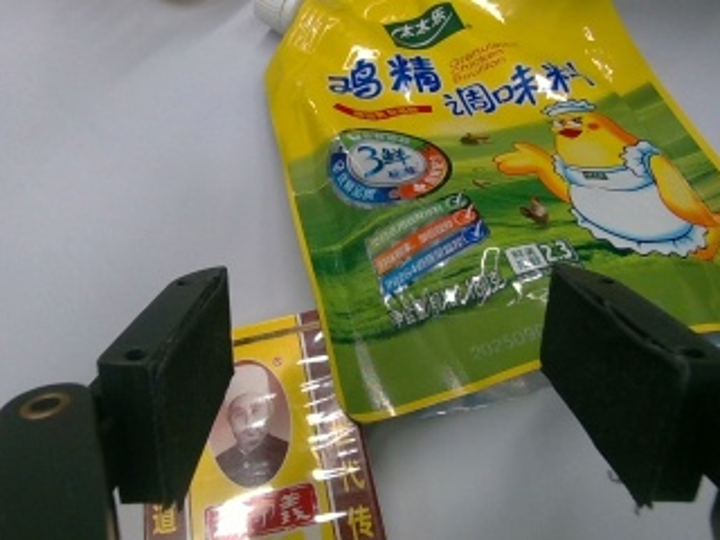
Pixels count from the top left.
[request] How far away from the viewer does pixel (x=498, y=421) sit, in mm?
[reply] 146
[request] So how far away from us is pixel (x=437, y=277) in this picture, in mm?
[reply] 137
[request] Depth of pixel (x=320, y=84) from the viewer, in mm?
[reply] 192
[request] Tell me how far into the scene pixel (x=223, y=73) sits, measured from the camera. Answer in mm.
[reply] 218
